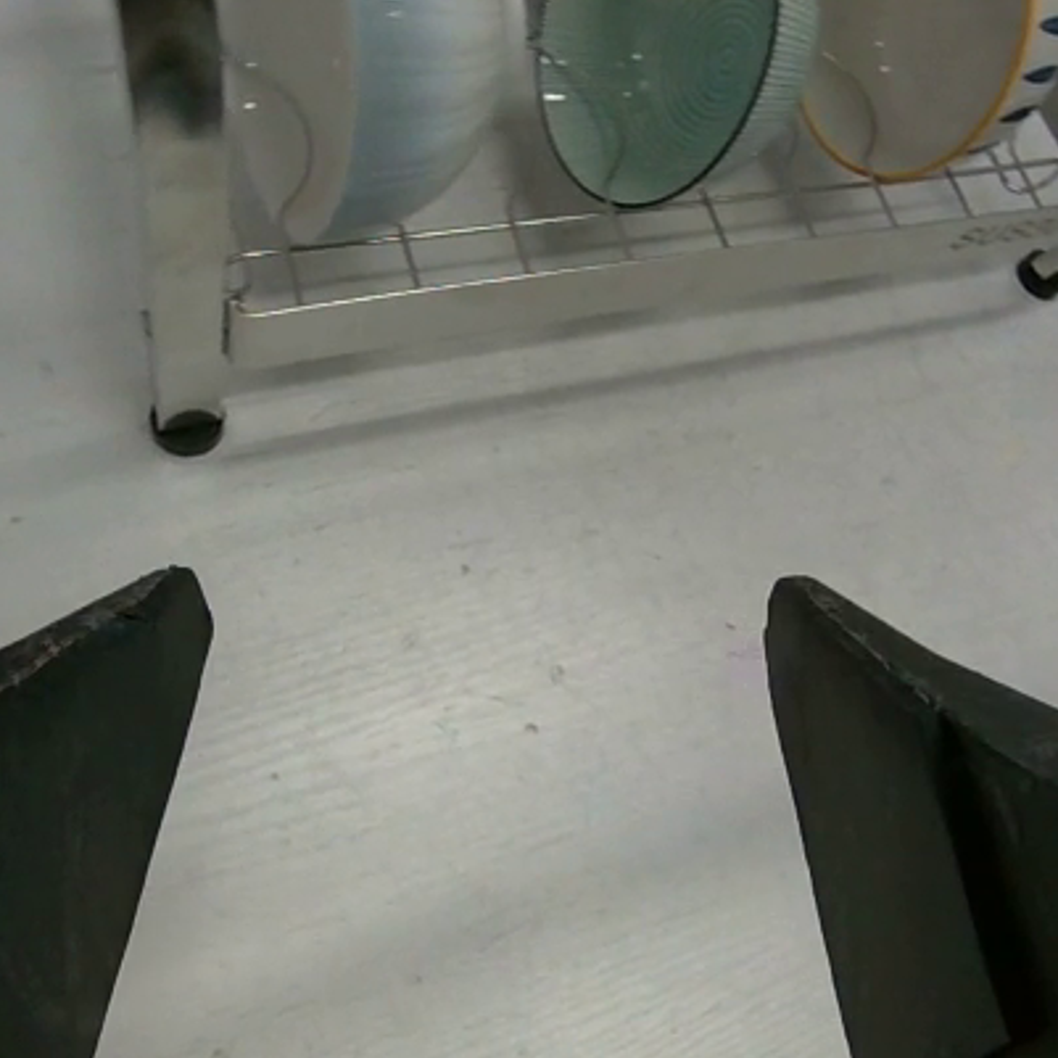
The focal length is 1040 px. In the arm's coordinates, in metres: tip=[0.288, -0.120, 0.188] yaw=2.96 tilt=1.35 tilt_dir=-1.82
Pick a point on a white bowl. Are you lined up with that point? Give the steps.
White bowl: at (373, 3)
Going straight down, the gripper lands at: (331, 793)
Gap right in the image ~ -0.019 m (measured parallel to the ground, though from here the point appears right of the landing spot)
Gap up in the image ~ 0.155 m
Image right, in the arm's axes = (cos(yaw), sin(yaw)) = (cos(2.96), sin(2.96)) = (-0.984, 0.181)
Image up, in the arm's axes = (-sin(yaw), cos(yaw)) = (-0.181, -0.984)
Move = gap right * image right + gap up * image up = -0.019 * (-0.984, 0.181) + 0.155 * (-0.181, -0.984) = (-0.009, -0.156) m
New position = tip + move = (0.288, -0.120) + (-0.009, -0.156) = (0.279, -0.276) m
Length of the move = sqrt((-0.009)**2 + (-0.156)**2) = 0.156 m
Lined up (within 0.02 m)? 0.156 >= 0.02, so no
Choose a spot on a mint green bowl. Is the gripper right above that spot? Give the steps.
Mint green bowl: at (679, 11)
Going straight down, the gripper lands at: (331, 793)
Gap right in the image ~ 0.083 m
Gap up in the image ~ 0.237 m
Image right, in the arm's axes = (cos(yaw), sin(yaw)) = (cos(2.96), sin(2.96)) = (-0.984, 0.181)
Image up, in the arm's axes = (-sin(yaw), cos(yaw)) = (-0.181, -0.984)
Move = gap right * image right + gap up * image up = 0.083 * (-0.984, 0.181) + 0.237 * (-0.181, -0.984) = (-0.125, -0.218) m
New position = tip + move = (0.288, -0.120) + (-0.125, -0.218) = (0.163, -0.338) m
Length of the move = sqrt((-0.125)**2 + (-0.218)**2) = 0.251 m
Lined up (within 0.02 m)? 0.251 >= 0.02, so no
